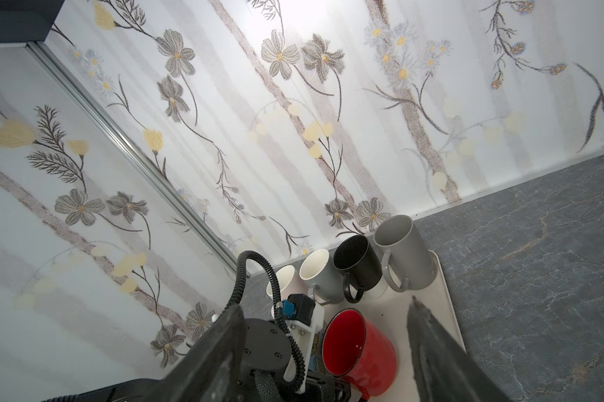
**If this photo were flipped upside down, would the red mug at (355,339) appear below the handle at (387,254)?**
no

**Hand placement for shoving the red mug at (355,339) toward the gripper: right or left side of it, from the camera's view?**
right

